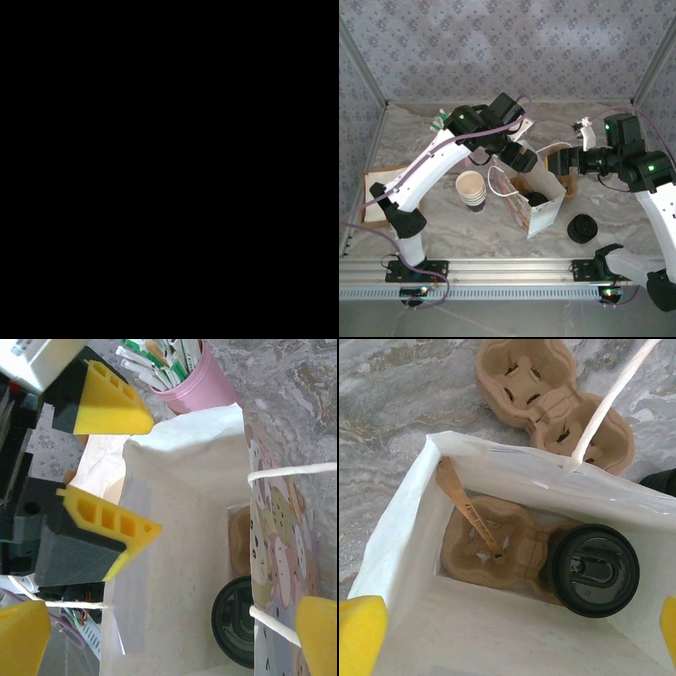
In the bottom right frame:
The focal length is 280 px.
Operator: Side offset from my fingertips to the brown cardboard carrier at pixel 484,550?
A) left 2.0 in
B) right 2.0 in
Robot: A
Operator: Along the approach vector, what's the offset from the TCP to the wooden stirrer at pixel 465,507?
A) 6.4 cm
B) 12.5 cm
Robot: B
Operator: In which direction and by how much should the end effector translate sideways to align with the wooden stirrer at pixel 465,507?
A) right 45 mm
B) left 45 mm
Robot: B
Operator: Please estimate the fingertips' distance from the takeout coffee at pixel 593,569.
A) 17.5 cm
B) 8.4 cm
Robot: A
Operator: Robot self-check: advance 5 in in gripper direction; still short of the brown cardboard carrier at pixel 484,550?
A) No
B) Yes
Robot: B
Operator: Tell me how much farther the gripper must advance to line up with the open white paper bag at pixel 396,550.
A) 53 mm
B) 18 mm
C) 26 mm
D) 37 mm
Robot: D
